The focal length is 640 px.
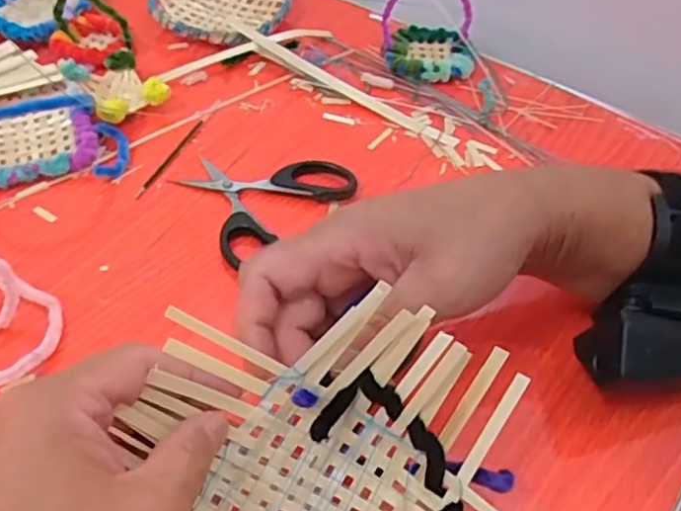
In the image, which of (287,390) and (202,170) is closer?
(287,390)

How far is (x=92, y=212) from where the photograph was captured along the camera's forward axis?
38.5cm

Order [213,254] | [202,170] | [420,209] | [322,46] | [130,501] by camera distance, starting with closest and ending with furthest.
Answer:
1. [130,501]
2. [420,209]
3. [213,254]
4. [202,170]
5. [322,46]

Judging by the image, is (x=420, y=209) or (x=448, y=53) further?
(x=448, y=53)

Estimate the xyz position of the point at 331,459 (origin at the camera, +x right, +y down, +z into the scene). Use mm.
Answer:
(-4, 81, 249)

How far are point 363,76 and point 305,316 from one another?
0.273m

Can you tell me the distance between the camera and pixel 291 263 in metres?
0.248

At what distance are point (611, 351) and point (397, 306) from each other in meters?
0.104

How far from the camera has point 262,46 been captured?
0.485 m

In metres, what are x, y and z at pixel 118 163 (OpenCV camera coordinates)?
(-0.142, -0.057, 0.405)

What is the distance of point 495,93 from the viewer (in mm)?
477

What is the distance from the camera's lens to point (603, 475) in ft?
0.961

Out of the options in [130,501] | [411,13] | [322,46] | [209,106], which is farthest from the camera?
[411,13]

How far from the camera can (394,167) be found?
42.5 centimetres

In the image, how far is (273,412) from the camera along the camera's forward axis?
243 millimetres

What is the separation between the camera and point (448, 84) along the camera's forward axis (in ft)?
1.585

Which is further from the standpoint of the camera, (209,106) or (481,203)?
(209,106)

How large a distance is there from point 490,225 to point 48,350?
0.218 m

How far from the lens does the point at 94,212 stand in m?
0.385

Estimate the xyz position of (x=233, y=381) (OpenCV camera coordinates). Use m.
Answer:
(-0.040, 0.047, 0.235)

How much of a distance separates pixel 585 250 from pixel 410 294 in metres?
0.092

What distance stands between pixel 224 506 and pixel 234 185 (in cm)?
21.2

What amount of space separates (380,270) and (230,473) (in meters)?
0.098
